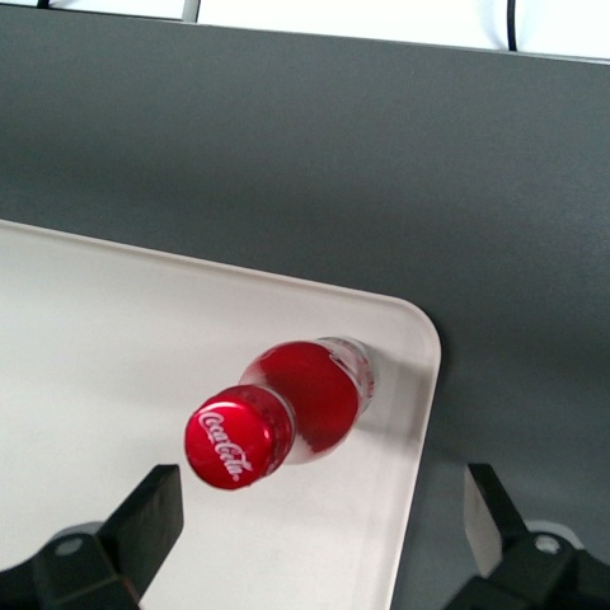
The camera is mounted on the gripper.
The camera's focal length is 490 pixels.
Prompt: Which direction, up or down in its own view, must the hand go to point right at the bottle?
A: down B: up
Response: B

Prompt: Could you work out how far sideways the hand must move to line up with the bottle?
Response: left by 1.1 cm

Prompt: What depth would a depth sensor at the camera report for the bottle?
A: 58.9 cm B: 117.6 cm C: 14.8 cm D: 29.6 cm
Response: C

